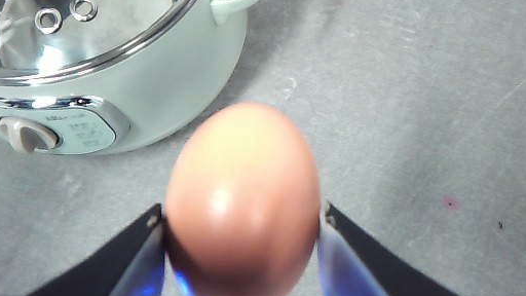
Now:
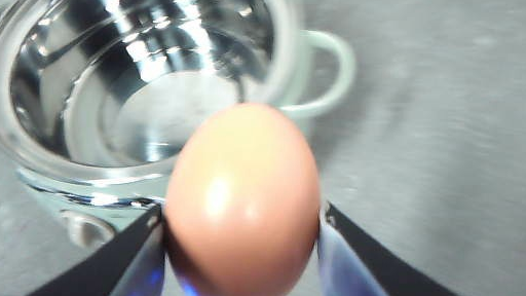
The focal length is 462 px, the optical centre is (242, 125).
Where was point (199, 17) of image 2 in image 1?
out of view
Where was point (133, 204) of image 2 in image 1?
[71, 103]
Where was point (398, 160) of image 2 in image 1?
[333, 60]
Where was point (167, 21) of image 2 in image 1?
out of view
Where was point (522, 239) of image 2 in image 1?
[445, 121]
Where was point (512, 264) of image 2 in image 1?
[436, 143]
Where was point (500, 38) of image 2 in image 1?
out of view
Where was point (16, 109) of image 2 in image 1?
out of view
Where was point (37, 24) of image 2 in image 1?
out of view
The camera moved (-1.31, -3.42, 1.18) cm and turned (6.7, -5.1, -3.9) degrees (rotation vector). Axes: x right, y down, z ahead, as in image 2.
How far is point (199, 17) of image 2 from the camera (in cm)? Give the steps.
In image 1: out of view, so can't triangulate
Depth ≈ 42.2 cm
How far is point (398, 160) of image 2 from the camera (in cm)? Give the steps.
In image 1: (333, 60)
Lens distortion: small
Corrected for the turn = (333, 60) rotated by (-6.7, 5.1, 3.9) degrees = (378, 121)
Disparity in y = 121 - 160 = -39 px
Pixels from centre = 121 - 125 = -4 px
Depth = (focal length · move down - pixels from centre · move ahead) / disparity = (462 · (-3.42) - (-4) · 1.18) / (-39) = (-1580.04 - (-4.72)) / (-39) = -1575.32 / (-39) = 40.4 cm
